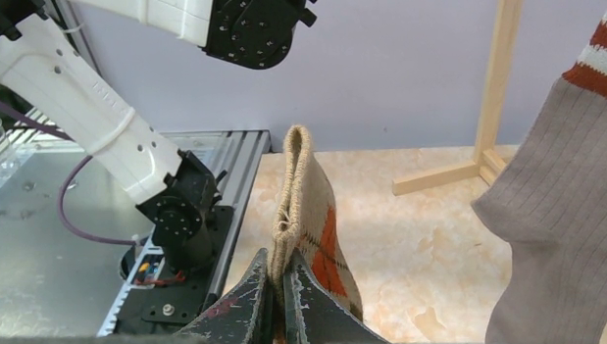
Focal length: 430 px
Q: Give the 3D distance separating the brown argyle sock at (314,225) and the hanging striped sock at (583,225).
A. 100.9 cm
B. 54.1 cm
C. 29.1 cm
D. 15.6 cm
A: D. 15.6 cm
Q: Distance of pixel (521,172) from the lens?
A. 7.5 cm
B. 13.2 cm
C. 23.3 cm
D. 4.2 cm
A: C. 23.3 cm
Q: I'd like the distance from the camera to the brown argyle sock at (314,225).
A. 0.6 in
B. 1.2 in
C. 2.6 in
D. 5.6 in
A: D. 5.6 in
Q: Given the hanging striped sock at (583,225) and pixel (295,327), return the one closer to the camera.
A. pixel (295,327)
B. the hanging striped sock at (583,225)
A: A. pixel (295,327)
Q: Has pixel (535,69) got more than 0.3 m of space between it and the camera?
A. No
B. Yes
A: B. Yes
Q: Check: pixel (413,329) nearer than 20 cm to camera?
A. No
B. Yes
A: A. No
